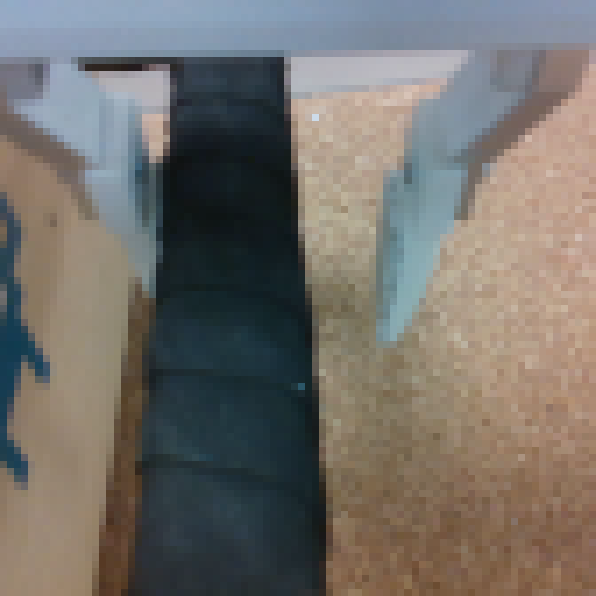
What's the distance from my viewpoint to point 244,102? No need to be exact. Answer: Roughly 16 cm.
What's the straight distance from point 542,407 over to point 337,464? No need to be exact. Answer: Roughly 8 cm.
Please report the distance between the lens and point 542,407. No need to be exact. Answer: Looks like 29 cm.
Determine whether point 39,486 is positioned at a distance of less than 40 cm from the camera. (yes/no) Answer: Yes.
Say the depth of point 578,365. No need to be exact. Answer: The camera is 30 cm from point 578,365.
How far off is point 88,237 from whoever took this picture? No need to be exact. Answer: Close to 27 cm.
